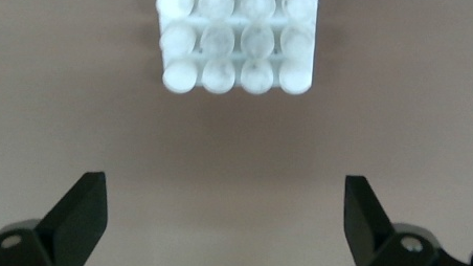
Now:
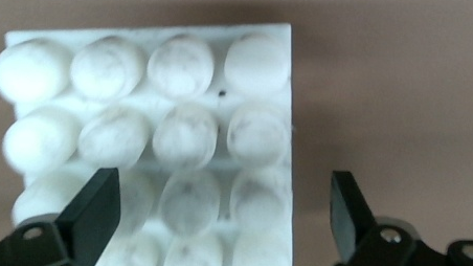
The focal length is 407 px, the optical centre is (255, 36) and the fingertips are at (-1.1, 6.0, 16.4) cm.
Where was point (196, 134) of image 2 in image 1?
[265, 0]
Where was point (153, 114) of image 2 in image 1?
out of view
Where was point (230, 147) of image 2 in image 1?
[284, 8]
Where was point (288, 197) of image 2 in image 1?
[313, 40]
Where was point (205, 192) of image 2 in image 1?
[267, 34]
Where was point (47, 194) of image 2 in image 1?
[179, 32]
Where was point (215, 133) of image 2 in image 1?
[274, 1]
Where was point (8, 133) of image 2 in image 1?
out of view
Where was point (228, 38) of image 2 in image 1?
out of view
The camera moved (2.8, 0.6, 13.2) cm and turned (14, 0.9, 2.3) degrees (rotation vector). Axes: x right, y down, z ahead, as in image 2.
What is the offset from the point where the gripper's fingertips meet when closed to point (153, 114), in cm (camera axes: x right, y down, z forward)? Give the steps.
Same point in image 1: out of view, so can't triangulate
Depth by eye ~ 17.1 cm
Right of the camera = (x - centre x) * depth / focal length = (153 - 255) * 17.1 / 407 = -4.3 cm
Down from the camera = (y - centre y) * depth / focal length = (114 - 36) * 17.1 / 407 = 3.3 cm
From the fingertips = (right, down, depth) - fingertips = (-4.3, 3.3, 17.1) - (-1.1, 6.0, 16.4) = (-3.2, -2.7, 0.7) cm
If I closed now, would that point be between the fingertips? no
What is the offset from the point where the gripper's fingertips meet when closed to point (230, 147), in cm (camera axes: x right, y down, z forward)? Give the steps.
Same point in image 1: (284, 8)
Lens distortion: small
Without the rotation = (284, 8) rotated by (-14, -0.9, -2.3) degrees = (279, 107)
Shift in x = 279 - 230 = 49 px
Pixels from centre = 279 - 255 = 24 px
Depth = (focal length * move right - pixels from centre * move ahead) / shift = (407 * 2.8 - 24 * 13.2) / 49 = (1139.6 - 316.8) / 49 = 822.8 / 49 = 16.8 cm
Right of the camera = (x - centre x) * depth / focal length = (230 - 255) * 16.8 / 407 = -1.0 cm
Down from the camera = (y - centre y) * depth / focal length = (147 - 36) * 16.8 / 407 = 4.6 cm
From the fingertips = (right, down, depth) - fingertips = (-1.0, 4.6, 16.8) - (-1.1, 6.0, 16.4) = (0.1, -1.4, 0.4) cm
If I closed now, would that point be between the fingertips? maybe
